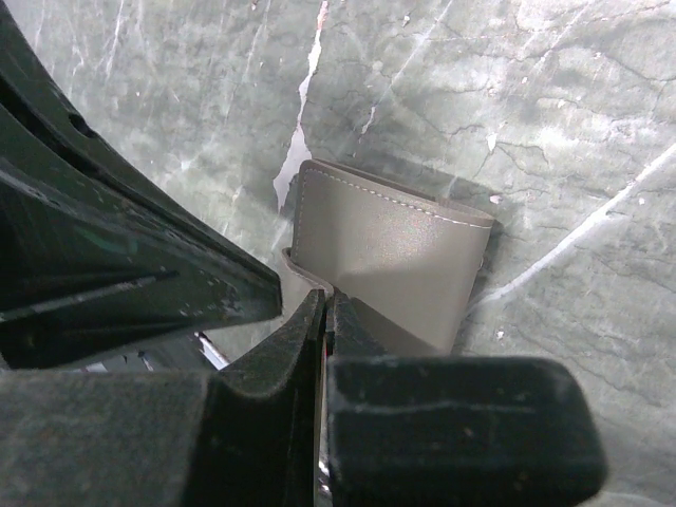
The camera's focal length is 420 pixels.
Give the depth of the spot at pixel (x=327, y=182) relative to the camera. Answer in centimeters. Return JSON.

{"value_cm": 14.8}

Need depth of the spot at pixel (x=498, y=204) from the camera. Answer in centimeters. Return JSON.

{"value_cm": 12.9}

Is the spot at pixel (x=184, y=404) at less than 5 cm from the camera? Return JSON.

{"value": true}

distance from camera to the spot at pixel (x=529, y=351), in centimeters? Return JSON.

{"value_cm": 13.0}

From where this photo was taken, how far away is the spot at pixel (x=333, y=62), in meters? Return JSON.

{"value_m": 0.162}

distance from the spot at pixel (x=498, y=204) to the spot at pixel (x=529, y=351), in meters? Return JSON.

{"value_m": 0.047}

